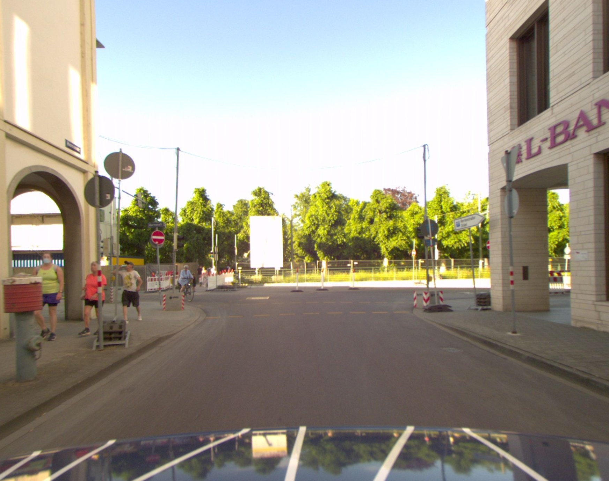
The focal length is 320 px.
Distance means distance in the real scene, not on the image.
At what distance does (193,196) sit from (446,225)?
28.6 meters

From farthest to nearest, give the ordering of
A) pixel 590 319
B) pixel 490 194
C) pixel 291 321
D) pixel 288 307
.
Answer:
pixel 288 307 → pixel 490 194 → pixel 291 321 → pixel 590 319

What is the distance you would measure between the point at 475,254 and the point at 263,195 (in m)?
36.9

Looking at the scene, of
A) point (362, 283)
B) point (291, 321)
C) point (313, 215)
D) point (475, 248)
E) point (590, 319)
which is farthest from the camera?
point (475, 248)

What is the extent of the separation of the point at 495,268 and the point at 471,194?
59.6 m

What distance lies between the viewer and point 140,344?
651 centimetres

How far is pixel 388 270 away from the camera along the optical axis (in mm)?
35293

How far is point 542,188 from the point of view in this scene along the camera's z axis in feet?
30.5

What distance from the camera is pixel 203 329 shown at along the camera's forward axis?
28.3ft

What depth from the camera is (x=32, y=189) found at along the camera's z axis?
8.90 meters

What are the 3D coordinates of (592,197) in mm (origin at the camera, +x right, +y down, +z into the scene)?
(5871, -859, 6600)

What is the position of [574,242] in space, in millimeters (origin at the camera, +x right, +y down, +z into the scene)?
(5856, 61, 6937)

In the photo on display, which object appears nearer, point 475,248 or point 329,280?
point 329,280

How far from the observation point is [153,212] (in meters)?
35.8

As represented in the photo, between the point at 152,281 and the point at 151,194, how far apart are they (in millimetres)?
17866

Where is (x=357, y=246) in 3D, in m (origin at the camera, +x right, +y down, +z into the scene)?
(7.01, 0.85, 41.78)

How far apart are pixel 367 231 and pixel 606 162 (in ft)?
121

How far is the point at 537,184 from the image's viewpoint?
8.98 metres

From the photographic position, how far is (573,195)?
700 centimetres

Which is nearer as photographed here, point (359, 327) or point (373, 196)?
point (359, 327)

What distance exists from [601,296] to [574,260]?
901 mm

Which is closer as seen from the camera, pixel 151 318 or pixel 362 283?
pixel 151 318

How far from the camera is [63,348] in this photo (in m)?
6.07
